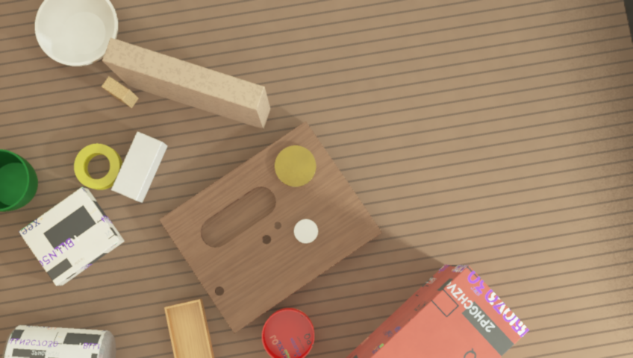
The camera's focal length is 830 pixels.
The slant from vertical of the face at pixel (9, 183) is 90 degrees.
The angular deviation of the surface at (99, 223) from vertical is 90 degrees.
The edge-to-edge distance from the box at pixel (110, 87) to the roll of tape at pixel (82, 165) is 0.05m.
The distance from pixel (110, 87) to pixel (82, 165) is 0.10m.
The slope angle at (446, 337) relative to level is 0 degrees.
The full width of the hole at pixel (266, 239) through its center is 0.01m.
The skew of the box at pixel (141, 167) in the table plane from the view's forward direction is 19 degrees.
